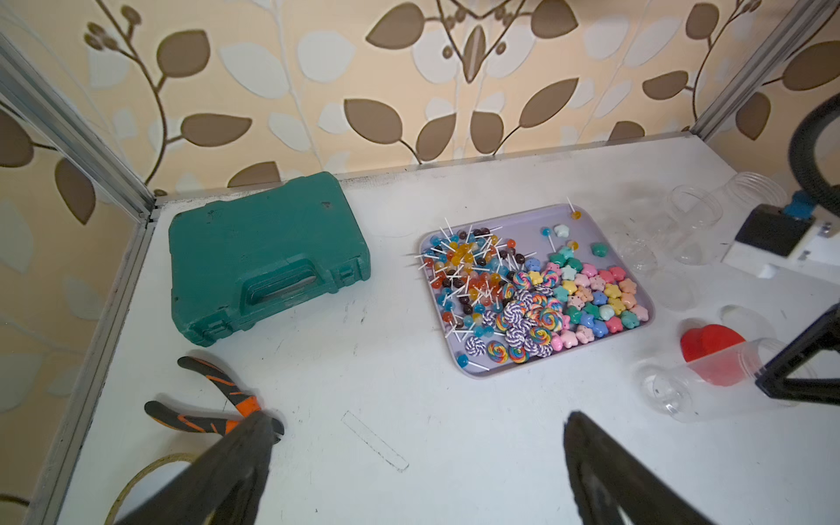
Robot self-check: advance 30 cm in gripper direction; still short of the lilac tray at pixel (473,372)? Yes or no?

no

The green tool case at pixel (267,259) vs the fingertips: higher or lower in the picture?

higher

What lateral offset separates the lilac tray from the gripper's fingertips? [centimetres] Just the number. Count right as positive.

7.0

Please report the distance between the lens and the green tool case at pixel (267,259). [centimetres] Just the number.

39.1

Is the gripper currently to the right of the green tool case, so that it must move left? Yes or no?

yes

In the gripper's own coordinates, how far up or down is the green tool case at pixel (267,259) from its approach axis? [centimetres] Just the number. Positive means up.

-8.6

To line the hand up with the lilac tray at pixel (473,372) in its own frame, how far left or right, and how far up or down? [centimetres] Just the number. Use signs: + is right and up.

7.0, -20.1

